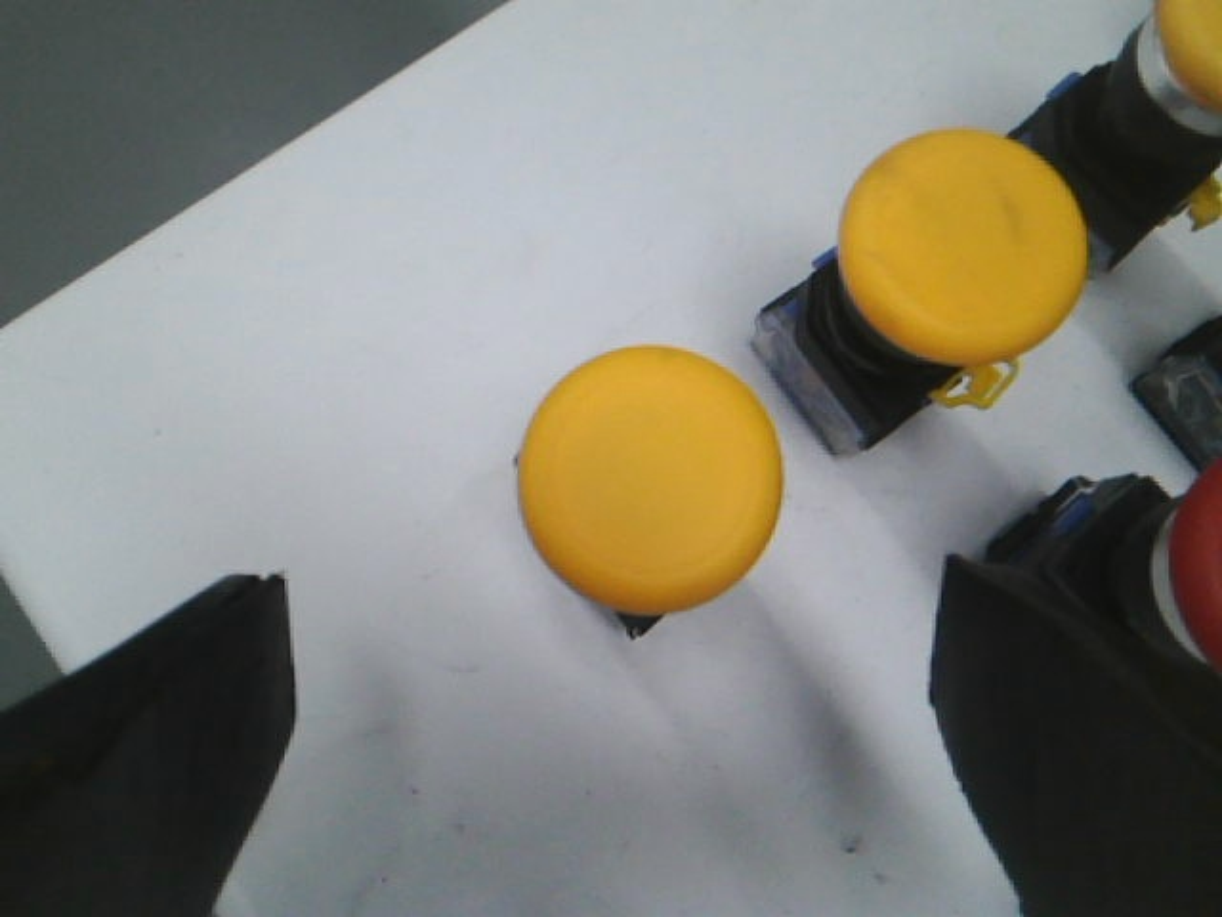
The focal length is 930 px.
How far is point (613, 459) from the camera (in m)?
0.13
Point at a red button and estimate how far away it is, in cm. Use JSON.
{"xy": [1196, 585], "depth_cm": 13.1}
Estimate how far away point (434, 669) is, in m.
0.19
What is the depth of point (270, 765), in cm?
9.5
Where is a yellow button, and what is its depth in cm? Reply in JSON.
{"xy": [652, 480], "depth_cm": 13.0}
